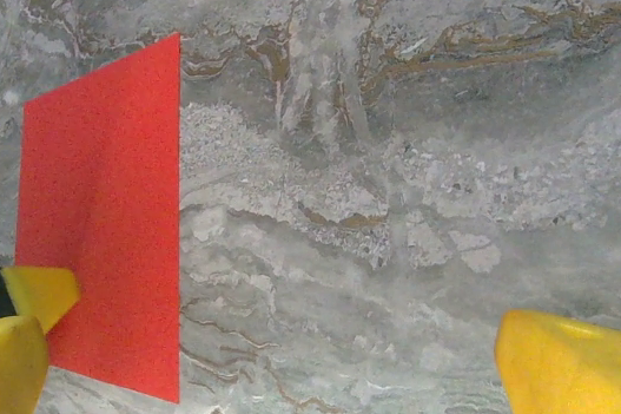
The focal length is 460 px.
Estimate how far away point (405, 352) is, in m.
0.160
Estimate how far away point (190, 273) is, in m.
0.232
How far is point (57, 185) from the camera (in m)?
0.328
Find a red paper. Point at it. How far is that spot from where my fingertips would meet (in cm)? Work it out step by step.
Where the fingertips would meet: pixel (271, 336), depth ≈ 9.3 cm
Red paper: pixel (98, 188), depth ≈ 29.3 cm
Forward = object depth - fingertip depth = 29.3 - 9.3 = 20.0 cm
Right of the fingertips ≈ -10.8 cm
Down from the fingertips ≈ -1.9 cm
Total distance = √(forward² + right² + down²) = √(20.0² + (-10.8)² + (-1.9)²) = 22.8 cm
